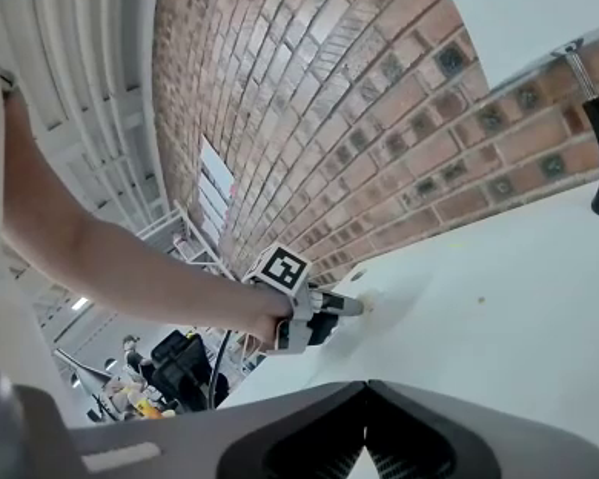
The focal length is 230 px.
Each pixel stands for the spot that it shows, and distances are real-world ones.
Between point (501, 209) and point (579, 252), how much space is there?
0.760 feet

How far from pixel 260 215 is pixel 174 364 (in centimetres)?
142.2

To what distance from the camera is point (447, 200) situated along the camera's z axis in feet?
1.36

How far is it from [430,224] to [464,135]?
215mm

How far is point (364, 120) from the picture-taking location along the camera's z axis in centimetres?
47.7

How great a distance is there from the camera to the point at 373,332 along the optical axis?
0.32m

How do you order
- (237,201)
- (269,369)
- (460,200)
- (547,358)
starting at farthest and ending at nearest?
(237,201) → (269,369) → (460,200) → (547,358)

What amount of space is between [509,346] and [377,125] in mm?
474

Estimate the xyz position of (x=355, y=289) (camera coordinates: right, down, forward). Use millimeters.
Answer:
(135, 123, 549)

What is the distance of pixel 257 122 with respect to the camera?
2.522 ft

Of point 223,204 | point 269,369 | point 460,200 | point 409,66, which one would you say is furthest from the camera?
point 223,204

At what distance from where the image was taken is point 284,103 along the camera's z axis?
633mm

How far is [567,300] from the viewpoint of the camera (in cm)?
10.8

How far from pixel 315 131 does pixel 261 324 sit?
502 mm

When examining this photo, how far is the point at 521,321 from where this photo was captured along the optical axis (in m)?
0.14

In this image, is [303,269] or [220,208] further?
[220,208]

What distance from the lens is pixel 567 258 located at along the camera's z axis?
0.14 meters

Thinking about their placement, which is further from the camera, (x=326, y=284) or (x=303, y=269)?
(x=326, y=284)

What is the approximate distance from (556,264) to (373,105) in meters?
0.44

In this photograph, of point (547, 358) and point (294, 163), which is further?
point (294, 163)

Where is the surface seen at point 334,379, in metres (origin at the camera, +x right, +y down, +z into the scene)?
(0.039, 0.192, 0.282)

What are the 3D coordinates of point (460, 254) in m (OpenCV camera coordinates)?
(0.263, 0.019, 0.323)

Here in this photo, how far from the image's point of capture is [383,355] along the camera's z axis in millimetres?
251
